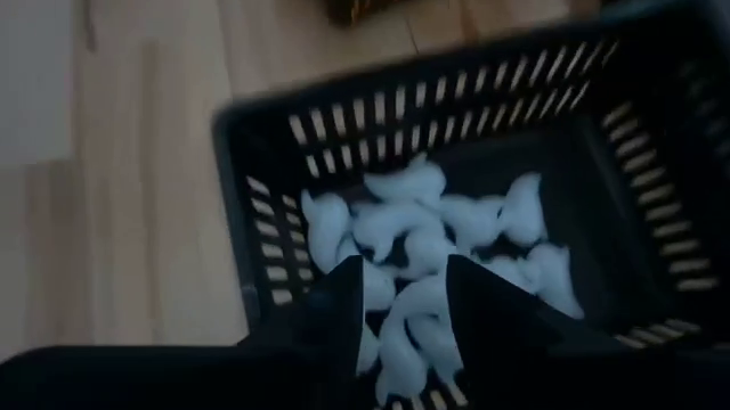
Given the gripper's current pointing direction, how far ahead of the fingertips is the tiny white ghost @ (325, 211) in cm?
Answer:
2.9 cm
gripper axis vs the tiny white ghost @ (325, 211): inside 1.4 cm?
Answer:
no
